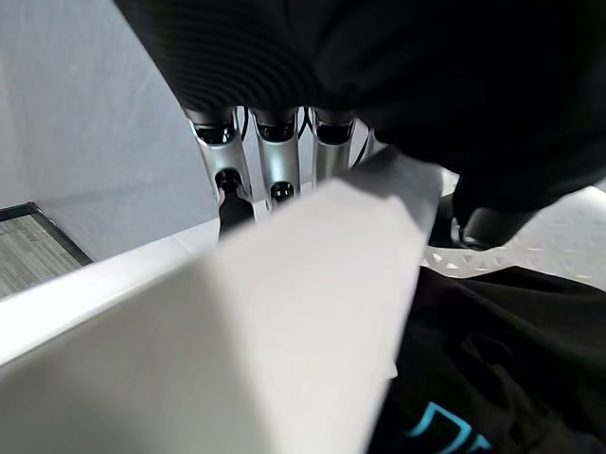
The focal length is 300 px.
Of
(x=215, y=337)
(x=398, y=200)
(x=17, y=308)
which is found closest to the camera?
(x=215, y=337)

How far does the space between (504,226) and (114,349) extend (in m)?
0.098

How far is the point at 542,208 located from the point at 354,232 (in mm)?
45

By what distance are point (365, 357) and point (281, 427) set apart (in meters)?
0.028

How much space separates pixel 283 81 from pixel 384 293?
6.3 cm

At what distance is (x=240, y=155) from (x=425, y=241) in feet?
0.256

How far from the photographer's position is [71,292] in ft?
0.573

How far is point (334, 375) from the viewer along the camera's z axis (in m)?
0.074

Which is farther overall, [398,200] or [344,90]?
[398,200]

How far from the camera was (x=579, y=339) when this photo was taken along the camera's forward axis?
15.8cm

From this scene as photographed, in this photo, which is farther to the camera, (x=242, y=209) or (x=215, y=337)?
(x=242, y=209)

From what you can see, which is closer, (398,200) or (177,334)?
(177,334)

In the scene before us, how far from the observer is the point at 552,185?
63 millimetres

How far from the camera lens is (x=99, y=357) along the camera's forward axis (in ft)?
0.202

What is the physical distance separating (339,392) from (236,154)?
0.090 m

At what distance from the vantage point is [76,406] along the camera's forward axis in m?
0.059

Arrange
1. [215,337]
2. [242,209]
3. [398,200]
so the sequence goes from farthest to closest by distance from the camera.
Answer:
1. [242,209]
2. [398,200]
3. [215,337]

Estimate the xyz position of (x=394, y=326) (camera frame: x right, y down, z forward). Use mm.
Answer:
(26, 25, 90)

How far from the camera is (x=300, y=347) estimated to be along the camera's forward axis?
0.228 feet

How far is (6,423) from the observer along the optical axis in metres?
0.049

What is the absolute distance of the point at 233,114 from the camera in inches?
3.56

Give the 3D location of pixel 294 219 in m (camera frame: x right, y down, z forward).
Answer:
(-0.004, -0.007, 0.077)

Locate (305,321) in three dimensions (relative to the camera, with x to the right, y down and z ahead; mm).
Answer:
(-1, 18, 71)
